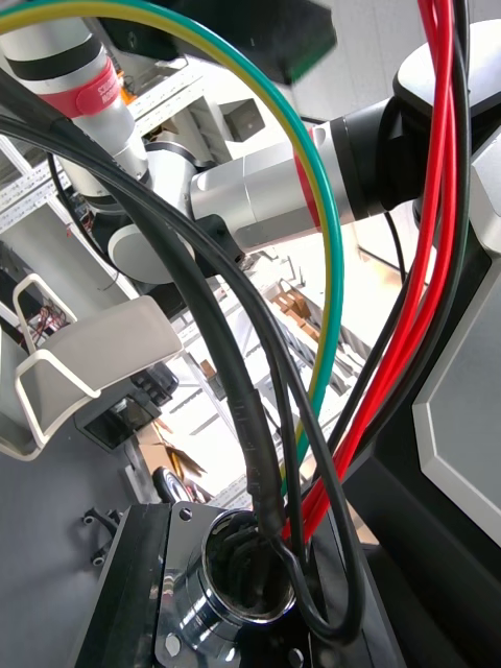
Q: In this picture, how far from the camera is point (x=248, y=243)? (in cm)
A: I'd estimate 37.6 centimetres.
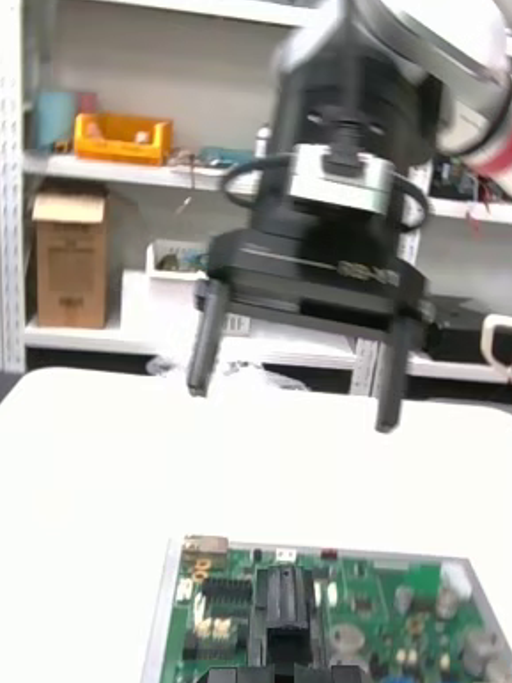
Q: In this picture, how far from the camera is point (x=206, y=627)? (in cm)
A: I'd estimate 36.4 centimetres.
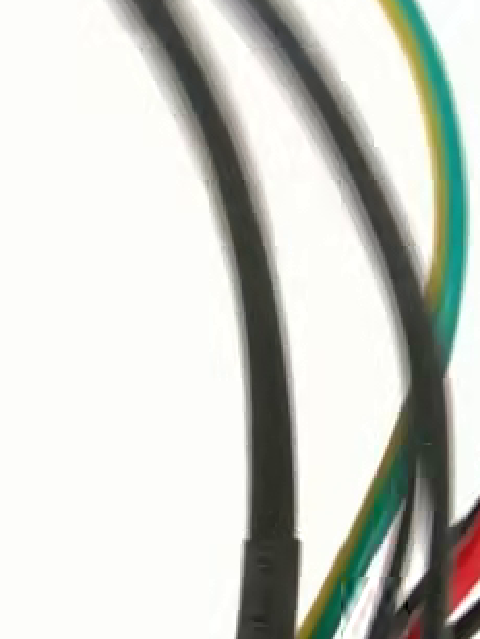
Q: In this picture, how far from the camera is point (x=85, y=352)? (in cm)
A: I'd estimate 32.7 centimetres.
